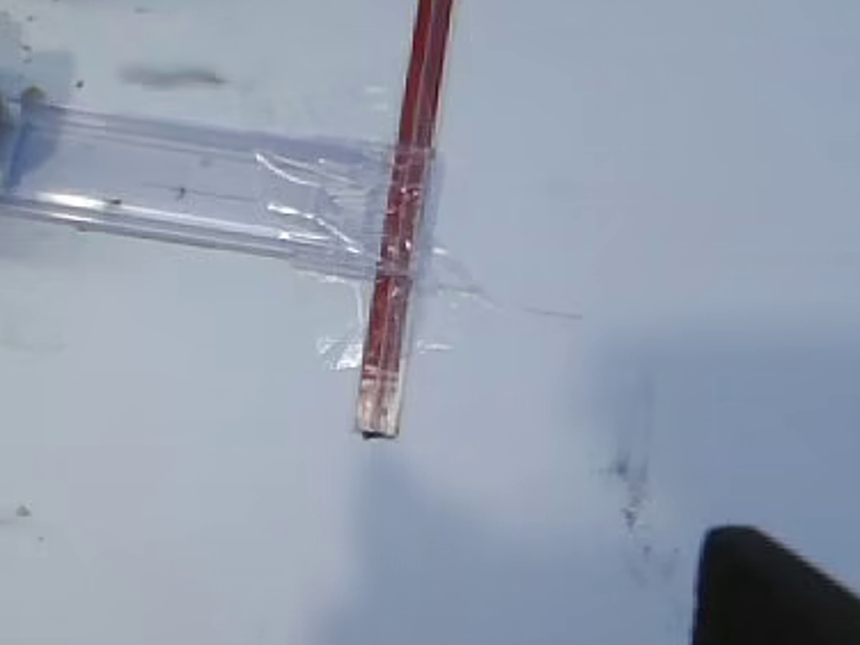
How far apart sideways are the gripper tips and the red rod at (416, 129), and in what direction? right 0.038 meters
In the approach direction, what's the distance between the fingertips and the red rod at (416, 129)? around 0.233 meters
